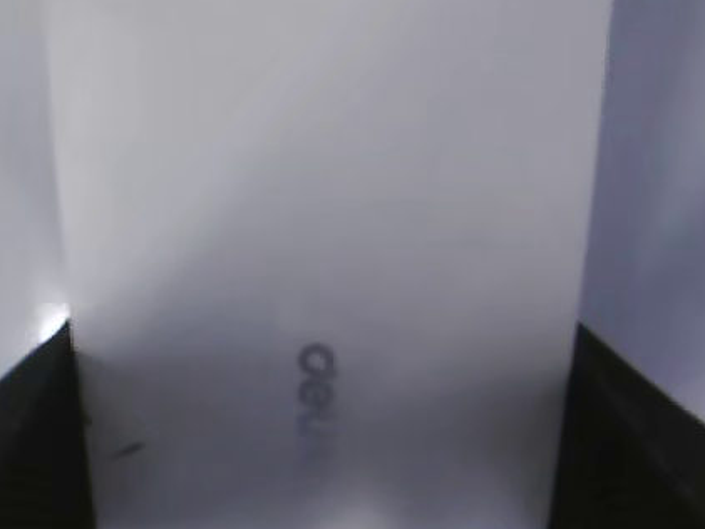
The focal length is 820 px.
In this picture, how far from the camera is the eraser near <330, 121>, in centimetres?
9.3
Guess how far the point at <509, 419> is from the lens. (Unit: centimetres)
10.7
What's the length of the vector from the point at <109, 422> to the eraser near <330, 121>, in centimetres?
4.8
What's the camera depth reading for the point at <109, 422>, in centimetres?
10.7
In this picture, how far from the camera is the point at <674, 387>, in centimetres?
13.5
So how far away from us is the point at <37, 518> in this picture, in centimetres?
8.9
